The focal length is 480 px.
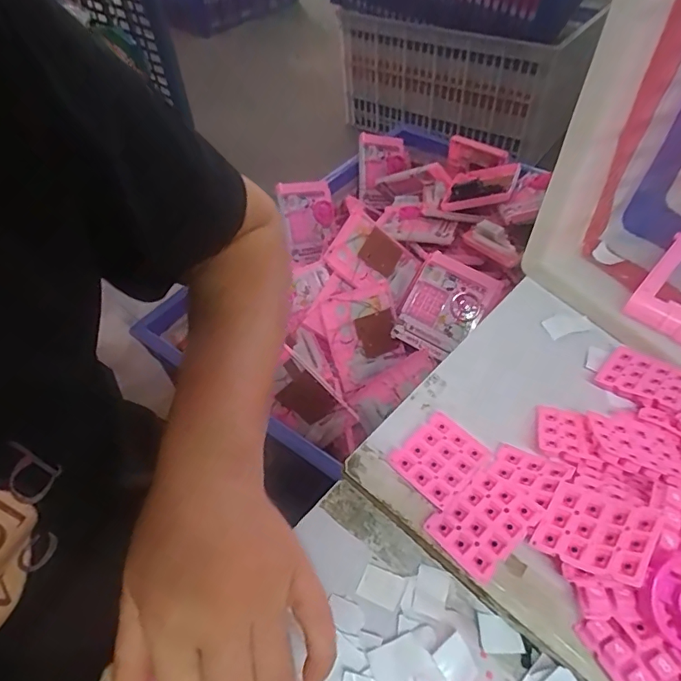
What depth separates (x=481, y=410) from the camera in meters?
0.378

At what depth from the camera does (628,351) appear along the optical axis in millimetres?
401

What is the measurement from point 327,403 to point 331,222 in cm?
44.2

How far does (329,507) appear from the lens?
1.124 ft

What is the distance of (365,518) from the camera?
0.337m

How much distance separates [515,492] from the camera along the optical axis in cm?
30.9

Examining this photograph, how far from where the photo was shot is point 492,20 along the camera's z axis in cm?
147.7

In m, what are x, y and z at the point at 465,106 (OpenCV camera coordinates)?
(0.437, -0.816, 1.677)

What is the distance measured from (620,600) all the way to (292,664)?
0.183m

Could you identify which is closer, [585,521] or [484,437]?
[585,521]

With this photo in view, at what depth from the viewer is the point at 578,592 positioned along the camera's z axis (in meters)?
0.279

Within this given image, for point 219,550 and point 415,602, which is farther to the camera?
point 415,602

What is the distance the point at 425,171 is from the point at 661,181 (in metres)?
0.584

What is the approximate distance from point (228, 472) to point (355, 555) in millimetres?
118

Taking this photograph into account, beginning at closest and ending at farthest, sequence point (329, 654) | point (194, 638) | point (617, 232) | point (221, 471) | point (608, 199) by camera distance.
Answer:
point (194, 638)
point (329, 654)
point (221, 471)
point (608, 199)
point (617, 232)

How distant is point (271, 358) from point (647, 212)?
441 millimetres

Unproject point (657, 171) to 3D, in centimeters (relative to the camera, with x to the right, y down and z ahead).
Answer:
(31.2, -16.6, 46.9)

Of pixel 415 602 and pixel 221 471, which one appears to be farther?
pixel 415 602

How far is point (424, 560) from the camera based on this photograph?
0.319 meters

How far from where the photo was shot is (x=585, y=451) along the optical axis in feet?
1.082

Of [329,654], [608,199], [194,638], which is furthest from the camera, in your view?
[608,199]

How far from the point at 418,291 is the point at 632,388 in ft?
1.584

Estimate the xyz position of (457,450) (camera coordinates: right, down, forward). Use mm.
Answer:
(84, 79, 348)
